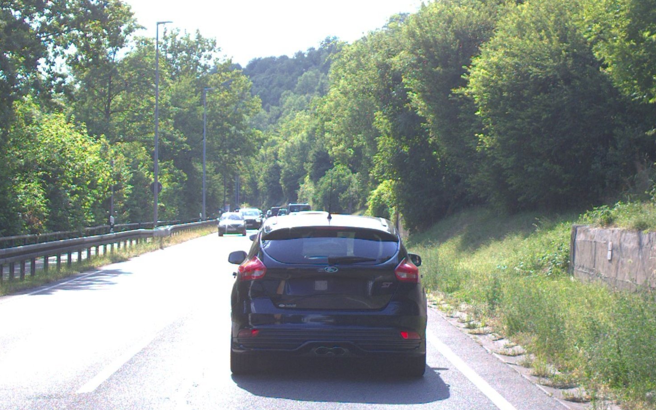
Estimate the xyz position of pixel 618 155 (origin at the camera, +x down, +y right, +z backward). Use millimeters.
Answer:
(-1240, 7340, -39045)

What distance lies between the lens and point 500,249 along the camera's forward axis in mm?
36011

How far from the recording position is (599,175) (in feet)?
126

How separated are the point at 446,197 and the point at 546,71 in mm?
19504

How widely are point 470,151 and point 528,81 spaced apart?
26.2 ft

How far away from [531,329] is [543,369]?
400cm

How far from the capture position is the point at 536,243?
111ft

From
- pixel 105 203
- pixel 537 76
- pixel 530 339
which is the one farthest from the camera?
pixel 105 203

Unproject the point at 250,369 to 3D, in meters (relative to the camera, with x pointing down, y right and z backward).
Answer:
(1.45, -0.68, -13.61)

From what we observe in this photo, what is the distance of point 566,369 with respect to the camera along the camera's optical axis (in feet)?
48.3

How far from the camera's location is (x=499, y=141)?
40720 millimetres

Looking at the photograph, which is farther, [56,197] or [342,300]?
[56,197]

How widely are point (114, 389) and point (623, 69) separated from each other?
2109 centimetres

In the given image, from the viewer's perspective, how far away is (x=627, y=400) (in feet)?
39.4

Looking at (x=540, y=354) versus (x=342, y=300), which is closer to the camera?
(x=342, y=300)

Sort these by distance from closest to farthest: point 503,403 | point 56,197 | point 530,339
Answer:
point 503,403 → point 530,339 → point 56,197

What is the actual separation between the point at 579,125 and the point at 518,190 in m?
8.35

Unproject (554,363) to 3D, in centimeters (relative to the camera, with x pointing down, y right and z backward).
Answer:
(151, 217, -1471)

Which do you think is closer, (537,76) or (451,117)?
(537,76)

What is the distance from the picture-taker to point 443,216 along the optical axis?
187 ft

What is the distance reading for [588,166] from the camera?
38.3 meters

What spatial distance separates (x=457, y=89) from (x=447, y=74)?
89 centimetres

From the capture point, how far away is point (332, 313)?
43.2ft
